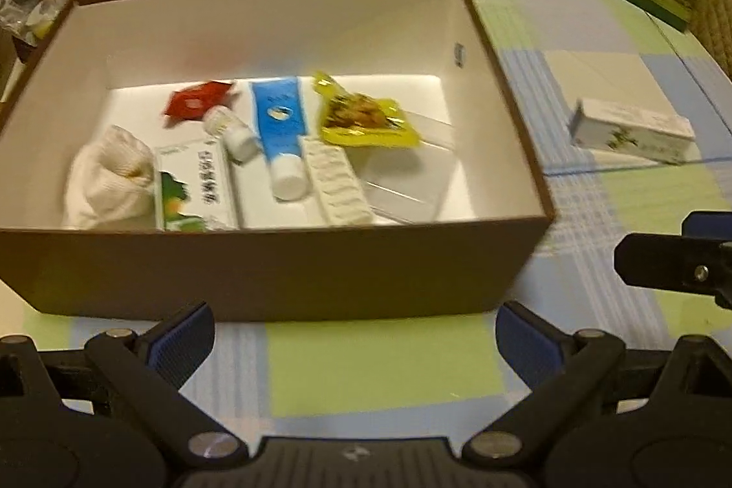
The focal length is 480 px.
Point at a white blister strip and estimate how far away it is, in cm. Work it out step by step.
Pixel: (337, 188)
Edge pixels: (312, 192), (355, 174)
Size in the image = sqrt((355 - 312)^2 + (192 - 174)^2) = 47 px
Actual size ≈ 3.2 cm
Distance = focal length * actual size / size in the image = 480 * 3.2 / 47 = 32.7 cm
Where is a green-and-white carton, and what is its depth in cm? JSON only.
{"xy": [194, 191], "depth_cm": 33.1}
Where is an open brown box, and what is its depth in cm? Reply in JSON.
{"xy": [266, 278], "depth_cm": 25.1}
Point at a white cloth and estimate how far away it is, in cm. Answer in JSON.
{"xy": [107, 181], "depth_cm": 30.6}
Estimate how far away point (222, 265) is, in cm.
23.8
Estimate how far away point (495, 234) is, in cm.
22.8
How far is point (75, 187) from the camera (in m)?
0.321
